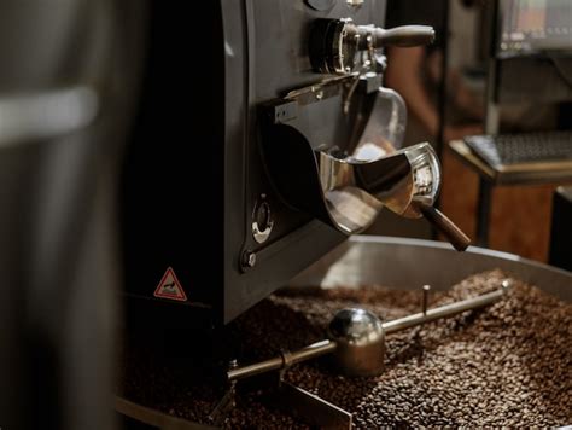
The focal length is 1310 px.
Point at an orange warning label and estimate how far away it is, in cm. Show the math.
Pixel: (170, 288)
Edge pixels: (163, 275), (181, 301)
Apparent span = sqrt((181 - 163)^2 + (301 - 275)^2) = 32 px
Physical span ≈ 4.8 cm
Depth = focal length * physical span / apparent span = 1310 * 4.8 / 32 = 196.5 cm
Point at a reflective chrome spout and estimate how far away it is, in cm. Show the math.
Pixel: (385, 189)
Edge pixels: (320, 179), (467, 237)
Apparent span = sqrt((467 - 320)^2 + (237 - 179)^2) = 158 px
Physical span ≈ 25.5 cm
Depth = focal length * physical span / apparent span = 1310 * 25.5 / 158 = 211.4 cm
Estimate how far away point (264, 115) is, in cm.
198.4
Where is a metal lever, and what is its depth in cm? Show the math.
Pixel: (357, 40)
Edge pixels: (309, 50), (433, 32)
Apparent span = sqrt((433 - 309)^2 + (50 - 32)^2) = 125 px
Physical span ≈ 20.3 cm
Depth = focal length * physical span / apparent span = 1310 * 20.3 / 125 = 212.7 cm
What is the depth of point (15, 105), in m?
1.259
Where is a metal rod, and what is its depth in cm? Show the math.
Pixel: (386, 326)
Edge pixels: (227, 377), (507, 288)
Apparent span = sqrt((507 - 227)^2 + (377 - 288)^2) = 294 px
Physical span ≈ 49.2 cm
Depth = focal length * physical span / apparent span = 1310 * 49.2 / 294 = 219.2 cm
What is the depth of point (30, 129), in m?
1.256
